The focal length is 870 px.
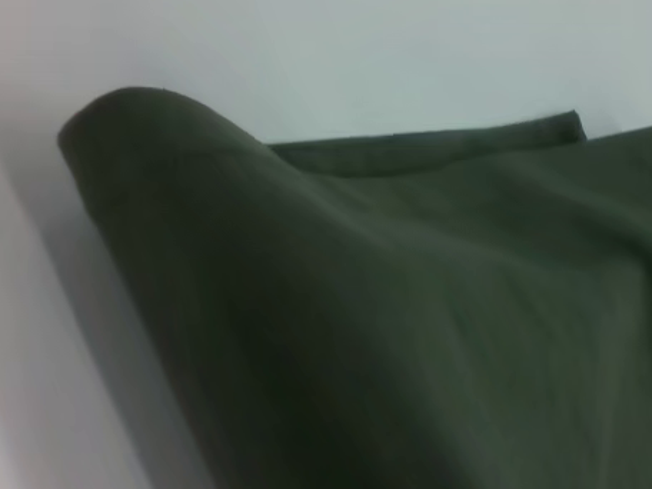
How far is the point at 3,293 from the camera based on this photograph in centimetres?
18.8

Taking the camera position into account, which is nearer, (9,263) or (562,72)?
(9,263)

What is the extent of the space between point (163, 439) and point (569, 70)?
265 millimetres

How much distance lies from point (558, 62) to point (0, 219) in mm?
264

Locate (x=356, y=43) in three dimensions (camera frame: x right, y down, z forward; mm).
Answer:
(11, -69, 298)

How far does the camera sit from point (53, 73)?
0.714ft

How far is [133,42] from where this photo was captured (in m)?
0.238

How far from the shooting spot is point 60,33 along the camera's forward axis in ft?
0.736

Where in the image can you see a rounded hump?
(139, 119)

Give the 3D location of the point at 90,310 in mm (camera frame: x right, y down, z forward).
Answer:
(-53, 15, 199)

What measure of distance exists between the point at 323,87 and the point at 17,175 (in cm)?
11.0

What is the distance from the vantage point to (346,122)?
27.9 centimetres

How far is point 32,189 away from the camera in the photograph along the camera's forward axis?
20.2 centimetres

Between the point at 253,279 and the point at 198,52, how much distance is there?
0.292 feet

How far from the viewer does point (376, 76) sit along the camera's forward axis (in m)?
0.298

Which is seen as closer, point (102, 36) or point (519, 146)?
point (102, 36)

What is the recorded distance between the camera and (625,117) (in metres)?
0.401
